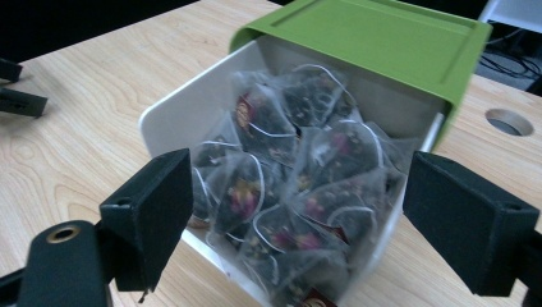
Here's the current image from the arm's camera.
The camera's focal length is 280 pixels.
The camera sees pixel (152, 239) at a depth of 7.0 centimetres.
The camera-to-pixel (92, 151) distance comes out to 28.1 centimetres.
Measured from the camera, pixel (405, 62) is 16.9 centimetres away.
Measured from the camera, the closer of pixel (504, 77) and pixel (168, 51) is pixel (168, 51).
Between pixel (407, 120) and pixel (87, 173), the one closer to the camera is pixel (407, 120).
